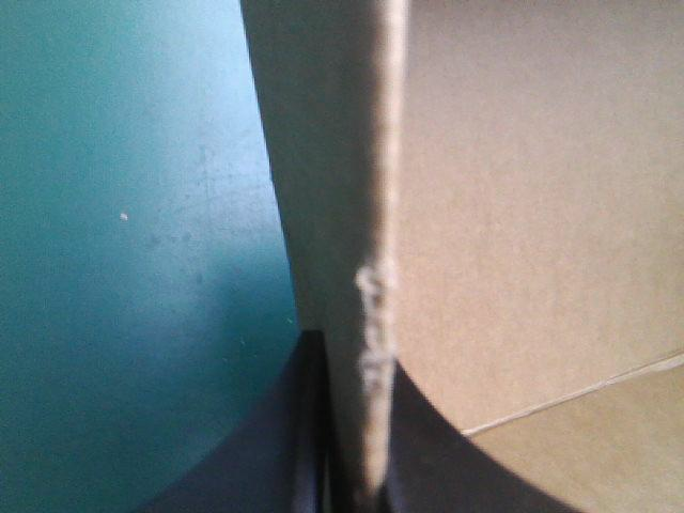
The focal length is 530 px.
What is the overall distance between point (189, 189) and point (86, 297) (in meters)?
0.083

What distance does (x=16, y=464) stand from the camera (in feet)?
0.866

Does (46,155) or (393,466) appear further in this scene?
(46,155)

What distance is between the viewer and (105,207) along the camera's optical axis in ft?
0.998

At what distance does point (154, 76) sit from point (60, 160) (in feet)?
0.250

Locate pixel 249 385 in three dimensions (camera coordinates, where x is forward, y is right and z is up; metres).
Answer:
(0.302, -0.050, -0.088)

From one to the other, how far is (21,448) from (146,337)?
7.7 centimetres

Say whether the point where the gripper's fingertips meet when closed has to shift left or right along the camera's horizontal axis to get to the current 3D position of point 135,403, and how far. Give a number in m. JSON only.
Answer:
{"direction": "left", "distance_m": 0.110}

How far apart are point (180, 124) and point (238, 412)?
17.5cm

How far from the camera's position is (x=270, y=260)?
322 millimetres

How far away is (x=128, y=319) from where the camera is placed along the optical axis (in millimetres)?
293

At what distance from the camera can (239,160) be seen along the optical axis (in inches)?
13.06

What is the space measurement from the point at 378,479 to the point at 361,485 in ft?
0.051

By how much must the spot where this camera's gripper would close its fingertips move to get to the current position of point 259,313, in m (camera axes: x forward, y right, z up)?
(0.192, -0.048, -0.018)

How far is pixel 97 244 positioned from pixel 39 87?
0.100 metres

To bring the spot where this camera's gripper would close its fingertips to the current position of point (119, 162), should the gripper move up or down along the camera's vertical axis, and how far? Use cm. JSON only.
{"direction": "up", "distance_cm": 7.1}

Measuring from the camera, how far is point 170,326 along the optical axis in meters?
0.298

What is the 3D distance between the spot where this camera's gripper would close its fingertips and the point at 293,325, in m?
0.200

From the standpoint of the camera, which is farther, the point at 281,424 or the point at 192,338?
the point at 192,338

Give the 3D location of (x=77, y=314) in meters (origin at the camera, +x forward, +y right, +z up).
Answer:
(0.287, -0.140, -0.045)

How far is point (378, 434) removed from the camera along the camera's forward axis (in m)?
0.076

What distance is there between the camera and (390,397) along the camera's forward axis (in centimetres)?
8.6

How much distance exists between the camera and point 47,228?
293mm

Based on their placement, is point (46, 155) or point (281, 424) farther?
point (46, 155)

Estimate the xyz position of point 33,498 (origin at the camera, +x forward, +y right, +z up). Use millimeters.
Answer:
(263, -150, -132)
